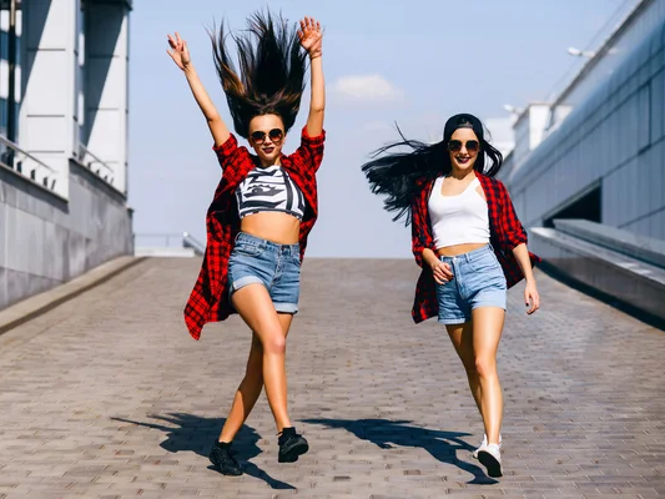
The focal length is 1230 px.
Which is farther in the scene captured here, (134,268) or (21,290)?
(134,268)

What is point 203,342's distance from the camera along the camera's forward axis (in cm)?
1337

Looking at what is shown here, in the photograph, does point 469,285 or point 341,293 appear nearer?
point 469,285

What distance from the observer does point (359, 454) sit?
7057 millimetres

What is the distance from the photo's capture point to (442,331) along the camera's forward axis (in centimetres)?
1421

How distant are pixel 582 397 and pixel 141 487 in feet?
14.2

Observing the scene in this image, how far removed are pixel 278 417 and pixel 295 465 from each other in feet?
3.04

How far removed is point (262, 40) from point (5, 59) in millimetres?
15067

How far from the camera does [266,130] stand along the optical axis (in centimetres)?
647

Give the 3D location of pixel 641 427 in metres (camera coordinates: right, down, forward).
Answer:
(2.01, 1.16, 8.02)

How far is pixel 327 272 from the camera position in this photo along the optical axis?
22563 millimetres

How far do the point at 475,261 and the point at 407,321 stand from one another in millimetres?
8735

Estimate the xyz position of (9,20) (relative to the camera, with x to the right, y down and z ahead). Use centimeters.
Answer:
(-549, -389, 2079)

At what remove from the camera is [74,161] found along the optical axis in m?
20.3

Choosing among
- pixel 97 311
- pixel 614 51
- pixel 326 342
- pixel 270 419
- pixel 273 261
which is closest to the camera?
pixel 273 261

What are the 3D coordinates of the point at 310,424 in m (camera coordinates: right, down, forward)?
(-0.15, 1.17, 8.19)

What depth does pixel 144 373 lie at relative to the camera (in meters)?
11.1

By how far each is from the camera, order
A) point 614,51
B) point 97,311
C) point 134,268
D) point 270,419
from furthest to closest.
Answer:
point 614,51
point 134,268
point 97,311
point 270,419

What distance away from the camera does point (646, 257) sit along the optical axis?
1772cm

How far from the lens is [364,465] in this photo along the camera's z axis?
22.1 feet

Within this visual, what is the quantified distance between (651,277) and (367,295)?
16.5ft

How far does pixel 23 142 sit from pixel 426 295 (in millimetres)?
14270

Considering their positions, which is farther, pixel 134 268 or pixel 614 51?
pixel 614 51
